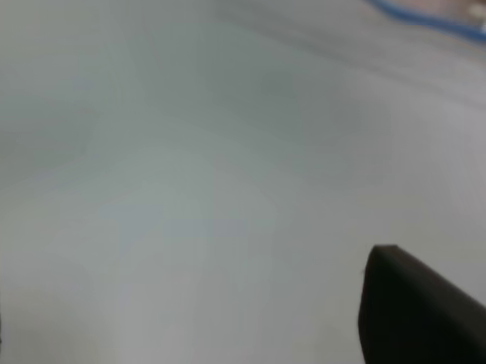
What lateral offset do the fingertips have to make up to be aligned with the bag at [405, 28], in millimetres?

184 millimetres right

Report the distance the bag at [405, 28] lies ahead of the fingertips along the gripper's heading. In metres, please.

0.375 metres

